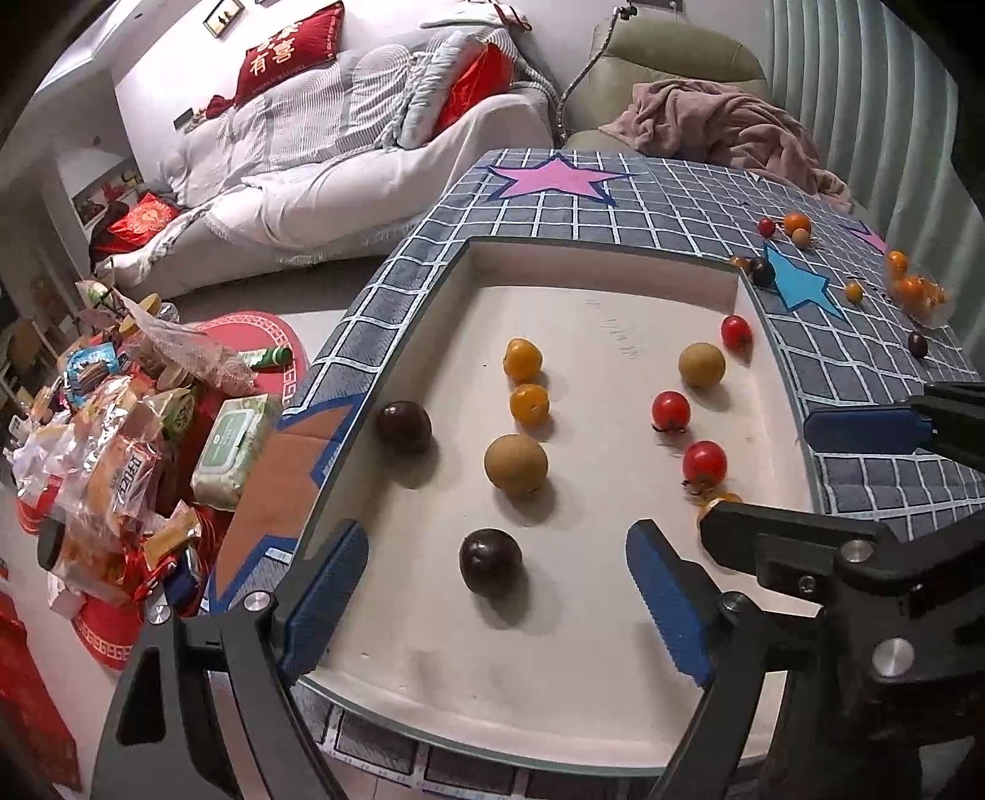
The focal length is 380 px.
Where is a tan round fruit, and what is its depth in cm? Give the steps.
Position in the image: (516, 465)
Opposite edges: (502, 435), (532, 495)
Span in pixels = sqrt((532 - 502)**2 + (495 - 435)**2) = 67 px
Real span ~ 2.9 cm
Depth = focal length * real span / span in pixels = 380 * 2.9 / 67 = 16.4 cm
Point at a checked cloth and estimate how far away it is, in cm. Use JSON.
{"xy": [554, 210], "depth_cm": 36.5}
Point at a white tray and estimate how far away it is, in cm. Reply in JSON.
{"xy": [591, 308], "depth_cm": 24.8}
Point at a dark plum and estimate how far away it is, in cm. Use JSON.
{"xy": [490, 562], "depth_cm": 13.3}
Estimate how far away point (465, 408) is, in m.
0.21
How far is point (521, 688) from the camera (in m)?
0.12
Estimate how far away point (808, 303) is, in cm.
24.9
